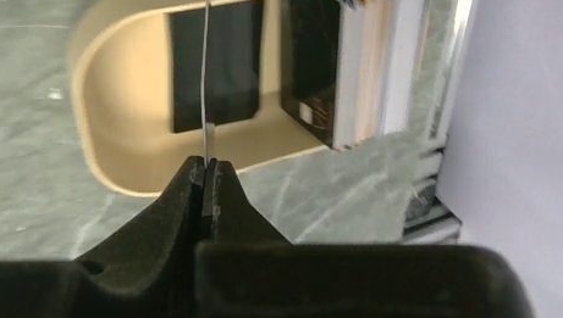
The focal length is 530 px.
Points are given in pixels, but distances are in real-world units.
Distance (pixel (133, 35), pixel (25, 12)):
0.053 meters.
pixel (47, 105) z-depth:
0.261 meters.
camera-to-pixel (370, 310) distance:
0.034 meters.
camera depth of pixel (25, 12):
0.229 meters.
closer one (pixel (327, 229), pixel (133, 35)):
Pixel (133, 35).
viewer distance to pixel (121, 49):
0.260 meters.
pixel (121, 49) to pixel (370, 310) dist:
0.251 meters.
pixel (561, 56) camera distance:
0.371 meters.
